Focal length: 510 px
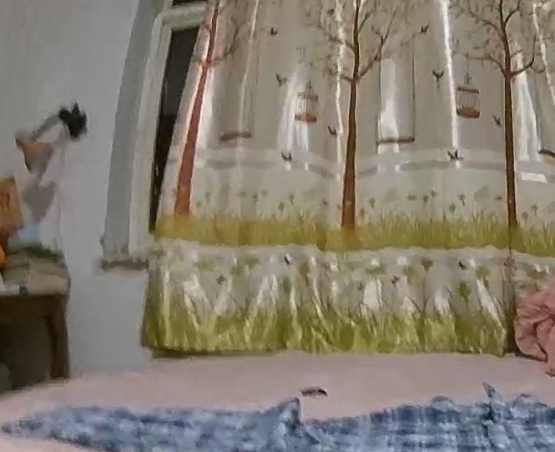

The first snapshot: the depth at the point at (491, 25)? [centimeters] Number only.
147
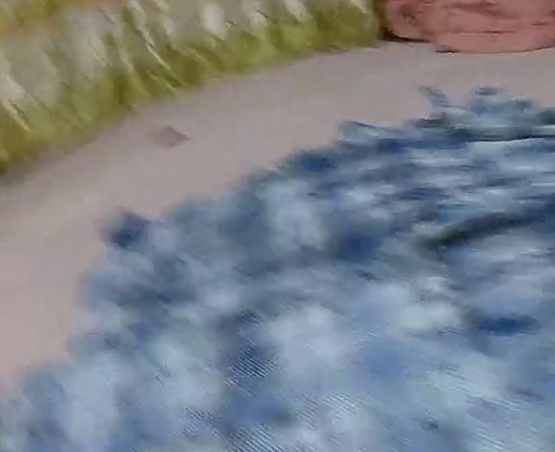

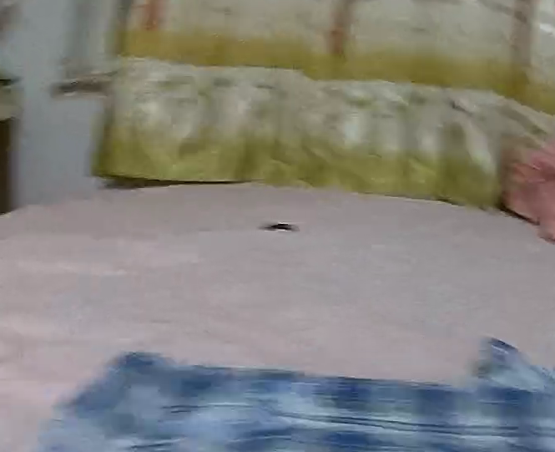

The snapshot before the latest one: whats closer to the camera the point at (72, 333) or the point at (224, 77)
point at (72, 333)
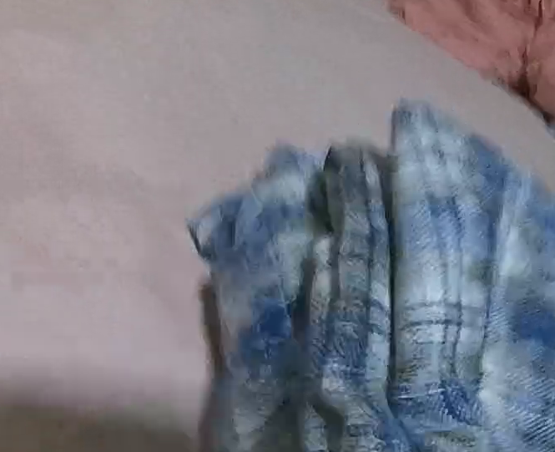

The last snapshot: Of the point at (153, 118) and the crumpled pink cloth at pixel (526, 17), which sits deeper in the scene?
crumpled pink cloth at pixel (526, 17)
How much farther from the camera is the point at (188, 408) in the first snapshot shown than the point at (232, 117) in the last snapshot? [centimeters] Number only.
52
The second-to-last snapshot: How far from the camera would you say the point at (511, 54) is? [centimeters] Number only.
120
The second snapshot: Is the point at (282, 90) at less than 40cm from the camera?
no
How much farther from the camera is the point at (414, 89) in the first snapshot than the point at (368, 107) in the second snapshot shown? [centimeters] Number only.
89
